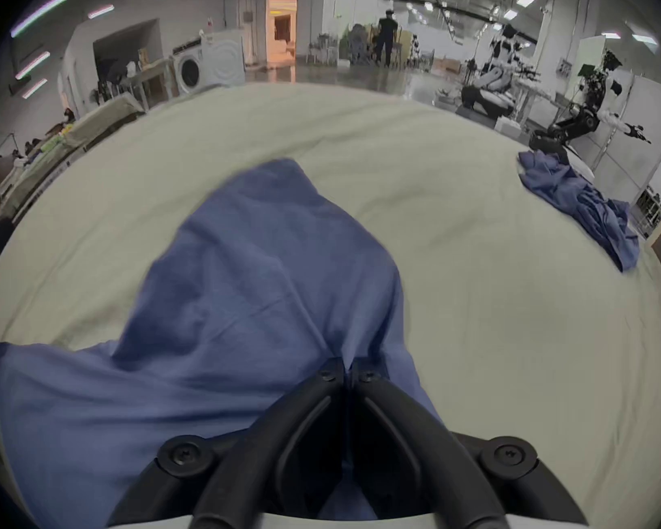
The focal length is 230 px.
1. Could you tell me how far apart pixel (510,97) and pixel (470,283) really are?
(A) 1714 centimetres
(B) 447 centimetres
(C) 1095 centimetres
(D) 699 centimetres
(B)
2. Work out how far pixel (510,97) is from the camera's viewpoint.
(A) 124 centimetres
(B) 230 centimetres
(B)
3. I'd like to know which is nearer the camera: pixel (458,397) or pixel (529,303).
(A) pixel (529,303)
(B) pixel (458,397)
(B)
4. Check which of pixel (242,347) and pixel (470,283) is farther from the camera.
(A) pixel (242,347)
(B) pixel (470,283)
(B)
